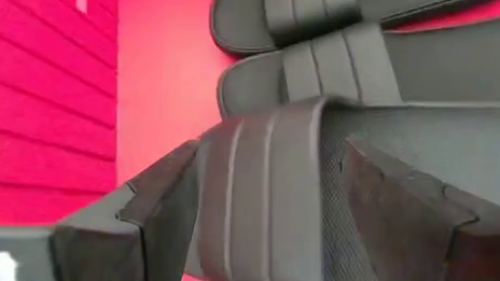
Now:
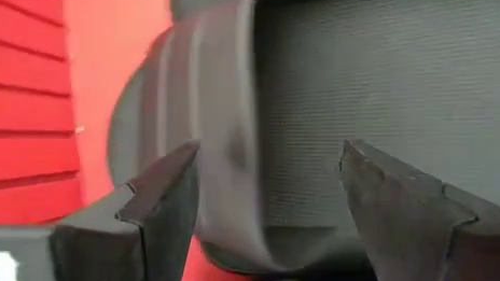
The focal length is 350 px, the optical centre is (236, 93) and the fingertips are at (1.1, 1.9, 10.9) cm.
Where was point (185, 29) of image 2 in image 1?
[258, 121]
